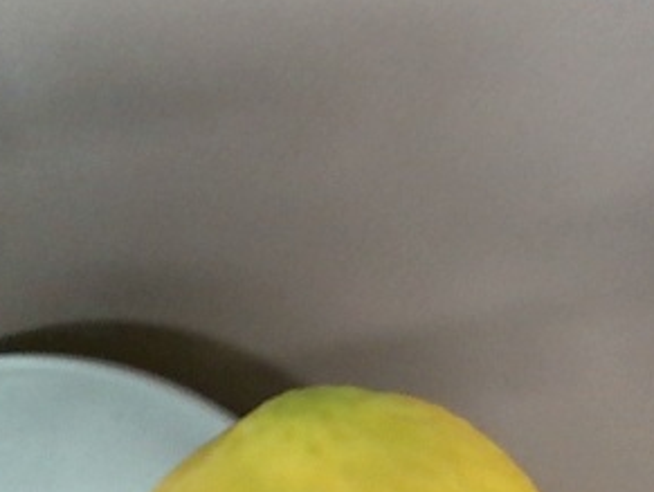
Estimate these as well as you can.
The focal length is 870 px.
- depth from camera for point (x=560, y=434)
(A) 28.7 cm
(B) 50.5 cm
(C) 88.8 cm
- (A) 28.7 cm
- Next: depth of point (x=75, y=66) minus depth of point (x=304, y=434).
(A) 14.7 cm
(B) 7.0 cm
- (A) 14.7 cm
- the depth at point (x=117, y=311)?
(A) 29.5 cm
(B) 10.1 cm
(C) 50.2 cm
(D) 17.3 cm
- (A) 29.5 cm
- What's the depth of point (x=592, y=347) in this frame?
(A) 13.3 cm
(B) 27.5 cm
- (B) 27.5 cm
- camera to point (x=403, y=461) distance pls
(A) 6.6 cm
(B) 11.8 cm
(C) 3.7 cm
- (B) 11.8 cm
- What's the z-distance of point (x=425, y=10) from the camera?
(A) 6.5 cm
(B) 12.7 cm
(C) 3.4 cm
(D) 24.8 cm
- (D) 24.8 cm
